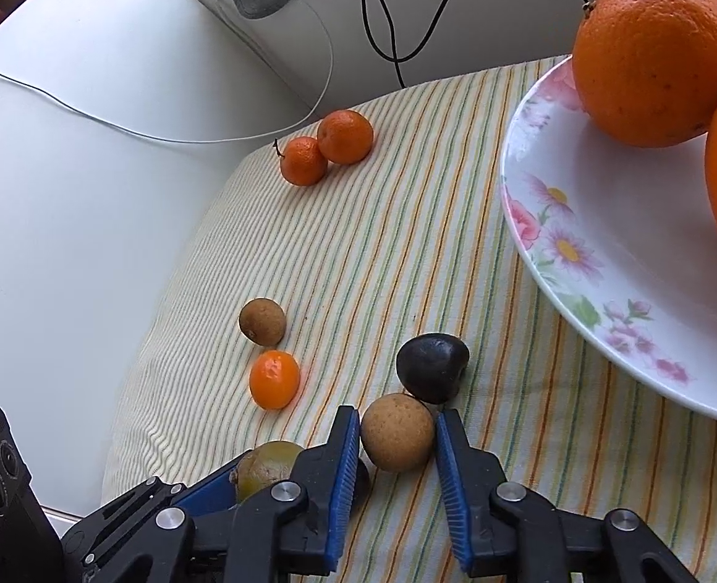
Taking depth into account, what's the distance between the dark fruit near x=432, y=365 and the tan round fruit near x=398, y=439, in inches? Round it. Roughly 1 inch in a straight line.
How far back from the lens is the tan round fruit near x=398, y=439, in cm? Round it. About 11 centimetres.
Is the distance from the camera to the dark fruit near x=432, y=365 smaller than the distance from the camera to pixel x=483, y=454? no
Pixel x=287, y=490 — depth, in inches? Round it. About 3 inches from the camera.
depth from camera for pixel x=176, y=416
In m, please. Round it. About 0.24 metres.
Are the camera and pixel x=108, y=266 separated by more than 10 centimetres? yes
